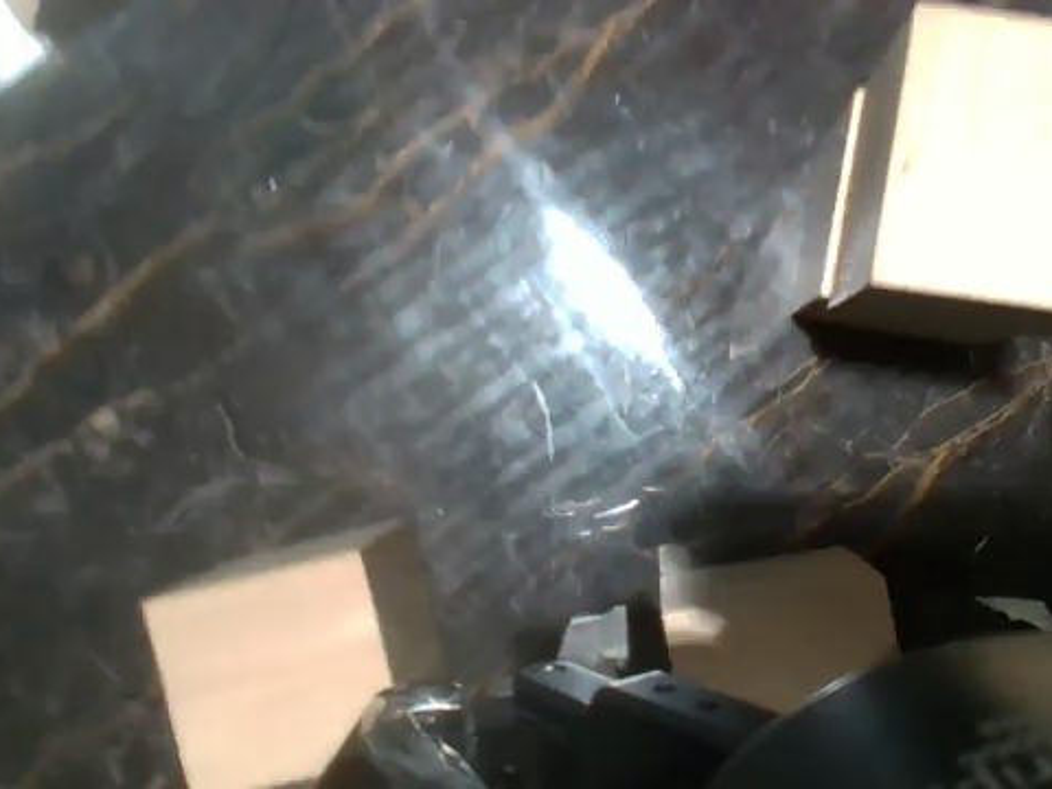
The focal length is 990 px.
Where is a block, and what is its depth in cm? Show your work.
Position in the image: (296, 627)
Opposite edges: (164, 698), (436, 629)
Apparent size = √((436 - 164)² + (698 - 629)²) = 281 px
Physical size ≈ 6.1 cm
Depth = focal length × physical size / apparent size = 990 × 6.1 / 281 = 21.5 cm
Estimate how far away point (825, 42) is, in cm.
25.6
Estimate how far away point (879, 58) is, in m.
0.255
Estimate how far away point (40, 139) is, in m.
0.254
